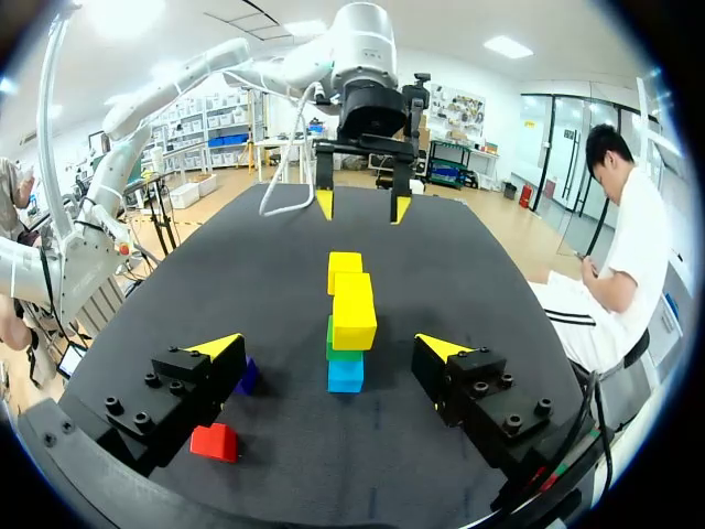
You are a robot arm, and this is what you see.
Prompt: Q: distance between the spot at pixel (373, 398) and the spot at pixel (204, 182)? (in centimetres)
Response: 344.7 cm

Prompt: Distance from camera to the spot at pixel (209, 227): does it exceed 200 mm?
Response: yes

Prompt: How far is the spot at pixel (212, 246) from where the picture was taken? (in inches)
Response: 15.5 in

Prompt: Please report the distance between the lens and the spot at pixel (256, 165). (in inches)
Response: 158.1 in

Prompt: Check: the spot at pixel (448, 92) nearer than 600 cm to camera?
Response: yes

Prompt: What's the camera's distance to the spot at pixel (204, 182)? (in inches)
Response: 110.0 in

